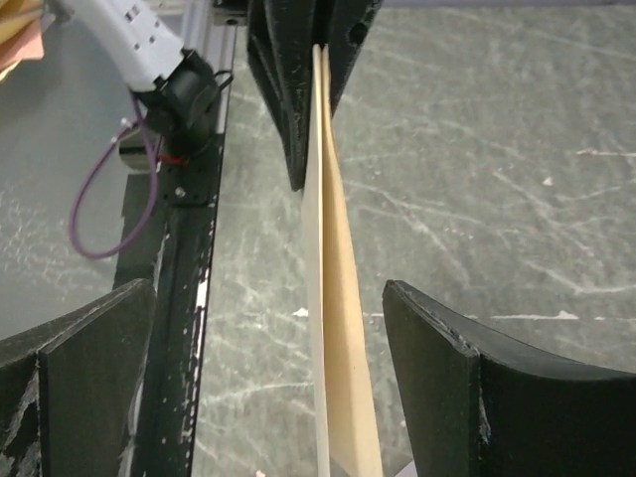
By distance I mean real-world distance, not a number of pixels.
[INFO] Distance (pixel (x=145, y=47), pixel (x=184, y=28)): 30.1 cm
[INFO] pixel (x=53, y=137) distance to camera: 59.8 cm
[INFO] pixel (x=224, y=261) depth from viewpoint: 53.4 cm
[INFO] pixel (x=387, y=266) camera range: 53.7 cm
